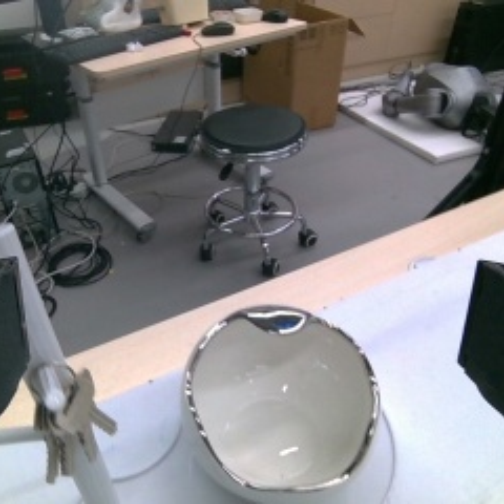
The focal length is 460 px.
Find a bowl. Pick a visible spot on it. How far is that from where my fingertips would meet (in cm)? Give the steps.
Where the fingertips would meet: at (239, 277), depth ≈ 11.2 cm
Bowl: at (282, 414), depth ≈ 35.6 cm
Forward = object depth - fingertip depth = 35.6 - 11.2 = 24.4 cm
Right of the fingertips ≈ 5.8 cm
Down from the fingertips ≈ 12.2 cm
Total distance = √(forward² + right² + down²) = √(24.4² + 5.8² + 12.2²) = 27.9 cm
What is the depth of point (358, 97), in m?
2.72
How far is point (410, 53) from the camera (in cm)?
311.9
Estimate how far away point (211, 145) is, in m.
1.31
